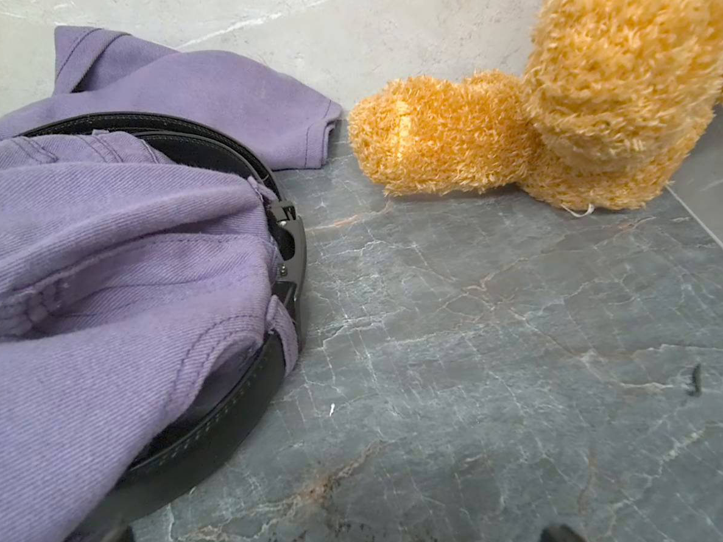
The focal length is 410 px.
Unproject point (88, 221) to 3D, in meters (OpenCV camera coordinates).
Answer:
(-0.106, -0.017, 0.154)

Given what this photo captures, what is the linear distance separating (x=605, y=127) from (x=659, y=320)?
0.121 m

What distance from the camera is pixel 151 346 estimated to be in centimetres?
13.4

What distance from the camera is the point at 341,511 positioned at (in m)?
0.164

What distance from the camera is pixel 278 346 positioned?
18.1cm

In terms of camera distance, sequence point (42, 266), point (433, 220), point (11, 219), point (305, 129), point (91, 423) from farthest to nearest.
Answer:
1. point (305, 129)
2. point (433, 220)
3. point (11, 219)
4. point (42, 266)
5. point (91, 423)

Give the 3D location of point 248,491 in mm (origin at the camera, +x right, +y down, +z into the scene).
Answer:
(-49, 90, 169)

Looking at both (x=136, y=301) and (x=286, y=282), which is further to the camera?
(x=286, y=282)

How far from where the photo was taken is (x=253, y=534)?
0.515 ft

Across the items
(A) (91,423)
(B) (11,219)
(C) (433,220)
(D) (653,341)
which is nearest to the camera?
(A) (91,423)

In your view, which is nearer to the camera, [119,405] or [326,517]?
[119,405]

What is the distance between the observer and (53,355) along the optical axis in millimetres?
123

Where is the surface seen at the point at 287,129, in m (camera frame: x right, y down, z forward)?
(-0.062, -0.106, 0.343)

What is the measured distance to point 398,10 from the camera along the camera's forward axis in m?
0.373

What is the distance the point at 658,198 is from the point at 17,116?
0.488 m

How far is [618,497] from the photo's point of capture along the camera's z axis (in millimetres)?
170

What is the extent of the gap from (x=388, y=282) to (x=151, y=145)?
190 millimetres

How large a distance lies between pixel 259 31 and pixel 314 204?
171mm

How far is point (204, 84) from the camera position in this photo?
0.338 metres

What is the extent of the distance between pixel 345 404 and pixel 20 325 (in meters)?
0.133

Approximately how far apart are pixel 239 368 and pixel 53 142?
0.644ft

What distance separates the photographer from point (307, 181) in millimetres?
334
